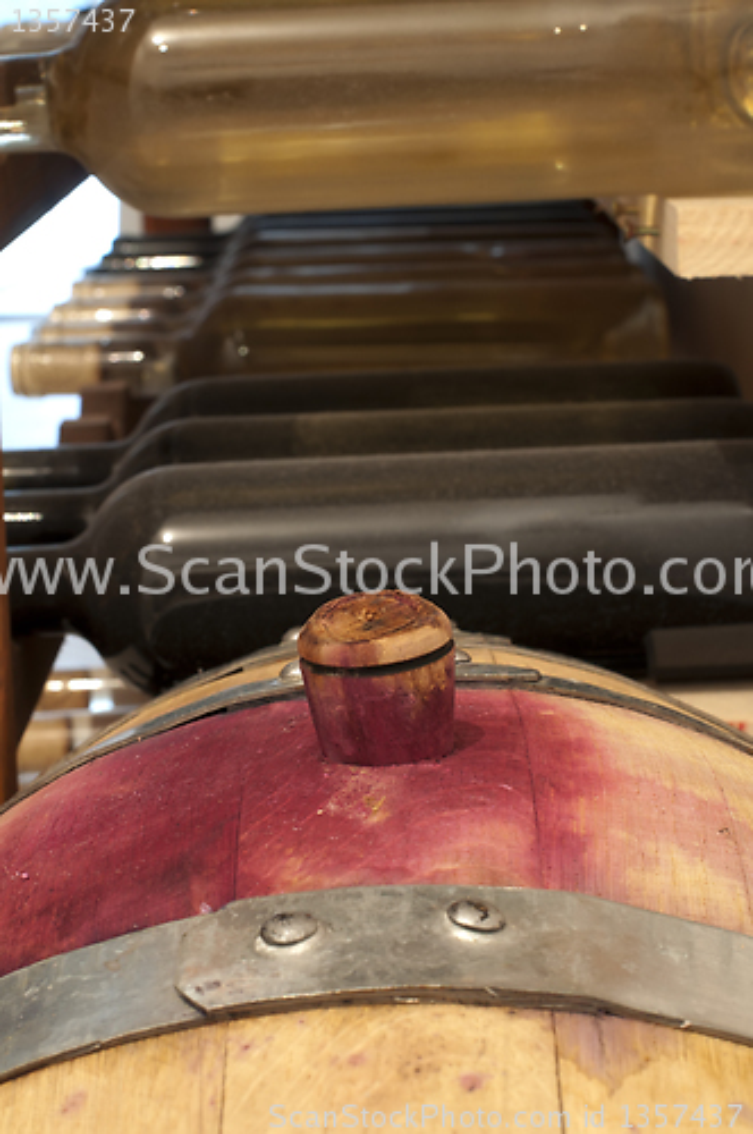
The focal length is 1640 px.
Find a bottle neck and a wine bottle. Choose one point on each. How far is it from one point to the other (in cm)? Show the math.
Bottle neck: at (91, 366), depth ≈ 81.8 cm
Wine bottle: at (370, 332), depth ≈ 80.5 cm
Gap across the image ≈ 14.0 cm
Depth gap = 81.8 − 80.5 = 1.3 cm
Distance = √(gap across the image² + depth gap²) = √(14.0² + 1.3²) = 14.1 cm
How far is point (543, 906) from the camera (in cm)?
39.7
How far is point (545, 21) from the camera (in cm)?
53.5
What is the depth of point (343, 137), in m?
0.541
